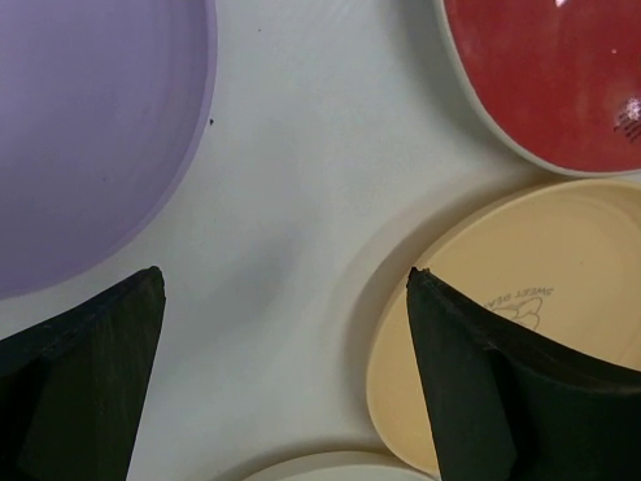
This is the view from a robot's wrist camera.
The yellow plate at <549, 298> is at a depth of 295 mm.
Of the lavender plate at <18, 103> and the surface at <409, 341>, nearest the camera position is the lavender plate at <18, 103>.
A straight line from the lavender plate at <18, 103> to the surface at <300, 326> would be 163 mm long.
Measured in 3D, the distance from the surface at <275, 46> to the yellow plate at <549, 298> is 209 mm.
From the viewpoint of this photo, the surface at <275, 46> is 199 mm away.
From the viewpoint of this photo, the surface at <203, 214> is 225 mm away.
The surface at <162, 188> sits 194 mm from the camera.
